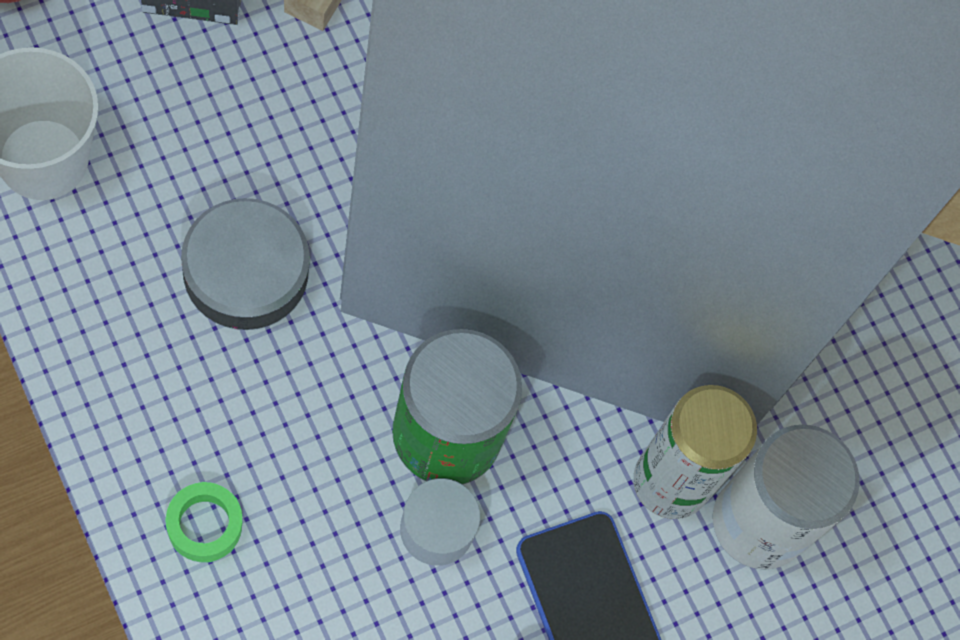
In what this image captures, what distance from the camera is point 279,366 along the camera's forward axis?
1.266 meters

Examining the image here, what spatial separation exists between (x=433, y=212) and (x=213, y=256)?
0.732ft

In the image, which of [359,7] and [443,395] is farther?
[359,7]

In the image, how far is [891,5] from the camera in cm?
76.1

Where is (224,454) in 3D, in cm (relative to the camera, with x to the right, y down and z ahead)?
(-16.8, 8.8, 124.1)

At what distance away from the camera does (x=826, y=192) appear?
3.014ft

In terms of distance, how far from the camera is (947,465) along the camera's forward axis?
1.293m

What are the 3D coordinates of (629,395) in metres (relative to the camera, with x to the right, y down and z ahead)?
(0.100, 0.050, 1.256)

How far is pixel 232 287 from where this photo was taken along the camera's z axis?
1.244m

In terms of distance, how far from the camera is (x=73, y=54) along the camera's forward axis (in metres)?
1.327

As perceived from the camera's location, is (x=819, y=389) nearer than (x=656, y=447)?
No

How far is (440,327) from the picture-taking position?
125.1 centimetres

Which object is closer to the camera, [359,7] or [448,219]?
[448,219]

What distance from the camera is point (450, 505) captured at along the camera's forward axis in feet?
3.964

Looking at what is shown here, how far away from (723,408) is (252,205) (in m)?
0.349

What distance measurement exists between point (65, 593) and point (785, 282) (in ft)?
3.823

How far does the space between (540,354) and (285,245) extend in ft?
0.608

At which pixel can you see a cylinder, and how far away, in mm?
[439,522], 1204 mm
